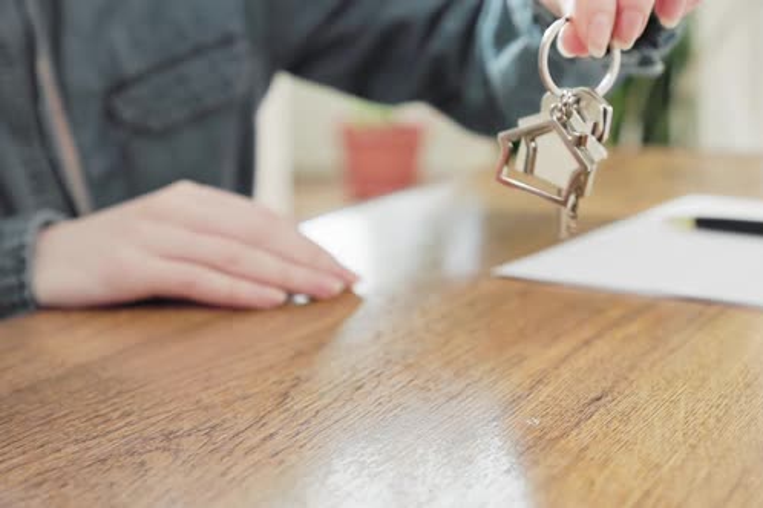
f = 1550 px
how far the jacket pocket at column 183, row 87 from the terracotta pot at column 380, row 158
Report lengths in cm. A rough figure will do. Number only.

206

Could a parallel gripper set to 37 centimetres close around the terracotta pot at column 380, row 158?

yes

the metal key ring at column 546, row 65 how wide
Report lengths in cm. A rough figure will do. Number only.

3

